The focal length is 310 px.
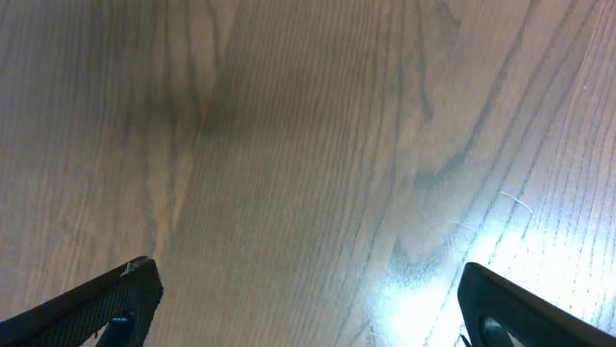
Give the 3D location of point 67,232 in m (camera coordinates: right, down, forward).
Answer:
(-0.213, 0.055, 0.278)

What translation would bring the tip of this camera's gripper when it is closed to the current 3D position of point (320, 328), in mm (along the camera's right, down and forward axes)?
(13, 97, 168)

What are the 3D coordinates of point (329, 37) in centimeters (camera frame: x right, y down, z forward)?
(2.0, -11.1, 25.5)

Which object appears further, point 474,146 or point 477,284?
point 474,146

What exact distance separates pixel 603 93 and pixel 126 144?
391 mm

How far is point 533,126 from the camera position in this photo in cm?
24.6

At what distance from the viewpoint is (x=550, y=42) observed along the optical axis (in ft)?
0.797

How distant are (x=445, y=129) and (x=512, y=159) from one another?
58 mm

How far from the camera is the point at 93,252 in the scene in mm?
277

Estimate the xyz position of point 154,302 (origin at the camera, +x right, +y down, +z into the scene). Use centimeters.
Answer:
(-4.6, 4.0, 9.5)

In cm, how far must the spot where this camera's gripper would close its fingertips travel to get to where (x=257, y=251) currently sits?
17.8

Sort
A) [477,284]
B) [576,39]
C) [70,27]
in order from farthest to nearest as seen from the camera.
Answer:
[70,27]
[576,39]
[477,284]

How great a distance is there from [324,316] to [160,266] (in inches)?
5.86

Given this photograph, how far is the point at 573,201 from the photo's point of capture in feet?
0.804

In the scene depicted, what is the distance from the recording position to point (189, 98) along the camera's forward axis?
26.6 cm

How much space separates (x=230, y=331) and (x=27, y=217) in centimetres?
21.1

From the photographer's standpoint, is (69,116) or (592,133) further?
(69,116)

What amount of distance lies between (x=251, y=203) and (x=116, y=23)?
19.7 cm

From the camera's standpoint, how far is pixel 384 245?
25.7 centimetres

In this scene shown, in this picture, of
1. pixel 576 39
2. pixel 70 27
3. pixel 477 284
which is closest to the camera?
pixel 477 284

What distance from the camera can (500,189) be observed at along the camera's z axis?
24.9 cm

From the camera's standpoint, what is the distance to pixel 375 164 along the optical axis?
0.256m

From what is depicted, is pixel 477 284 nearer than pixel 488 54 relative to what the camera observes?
Yes

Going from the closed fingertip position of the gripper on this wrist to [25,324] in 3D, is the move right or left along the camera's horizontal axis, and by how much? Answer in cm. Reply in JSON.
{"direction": "left", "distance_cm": 5.0}

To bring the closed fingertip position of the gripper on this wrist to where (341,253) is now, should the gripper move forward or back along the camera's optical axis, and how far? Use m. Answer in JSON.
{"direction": "forward", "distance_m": 0.165}

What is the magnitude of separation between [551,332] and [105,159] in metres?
0.312

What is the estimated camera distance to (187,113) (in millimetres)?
267
